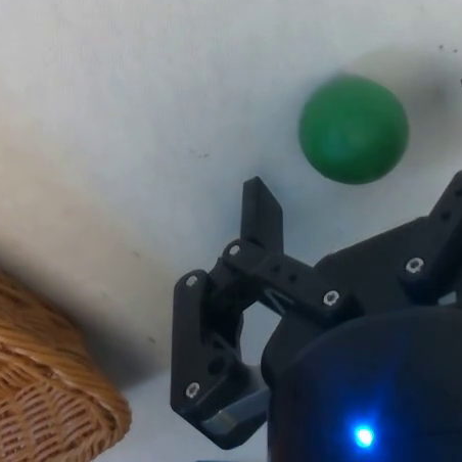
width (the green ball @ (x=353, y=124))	41 mm.
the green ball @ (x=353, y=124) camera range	235 mm.
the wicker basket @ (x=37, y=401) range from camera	364 mm.
